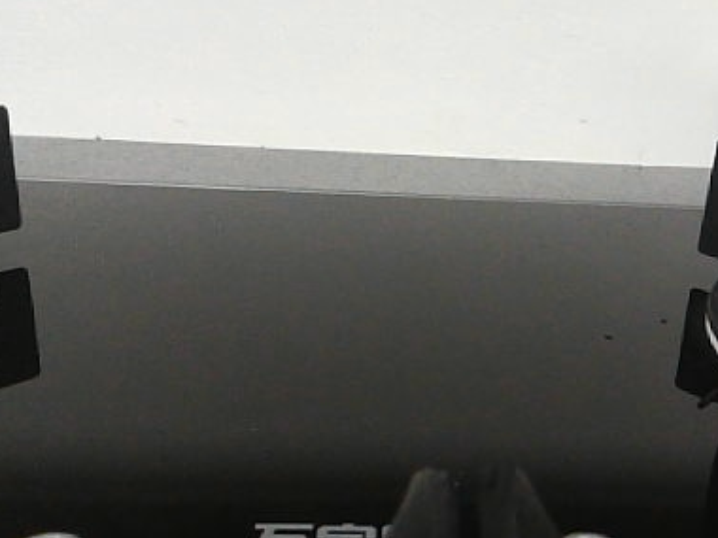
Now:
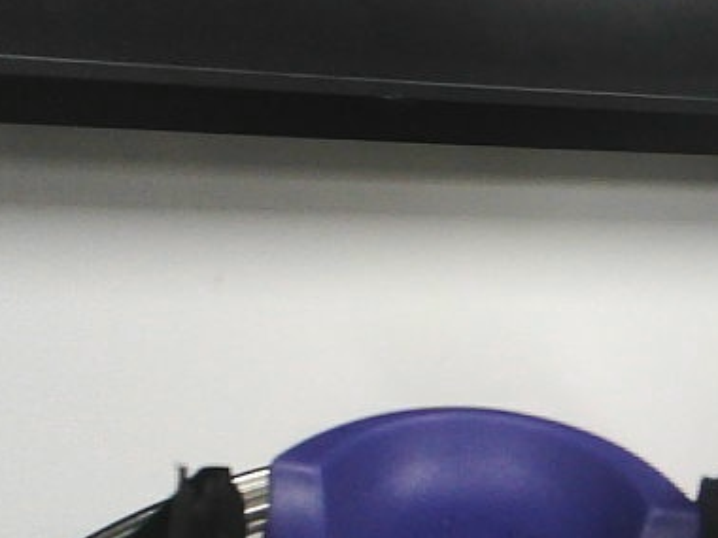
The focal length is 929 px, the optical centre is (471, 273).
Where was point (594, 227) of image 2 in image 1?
out of view
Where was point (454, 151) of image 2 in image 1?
out of view
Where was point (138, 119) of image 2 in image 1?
out of view
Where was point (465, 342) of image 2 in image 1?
out of view
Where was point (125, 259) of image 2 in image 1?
out of view
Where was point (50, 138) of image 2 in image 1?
out of view
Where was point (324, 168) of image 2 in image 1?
out of view
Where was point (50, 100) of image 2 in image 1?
out of view
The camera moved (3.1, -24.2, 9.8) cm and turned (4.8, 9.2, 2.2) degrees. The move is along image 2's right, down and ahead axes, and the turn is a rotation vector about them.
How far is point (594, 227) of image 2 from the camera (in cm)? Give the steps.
In image 1: out of view, so can't triangulate
Estimated depth ≈ 42.9 cm
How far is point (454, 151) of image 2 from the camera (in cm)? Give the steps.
In image 1: out of view, so can't triangulate
Estimated depth ≈ 40.2 cm
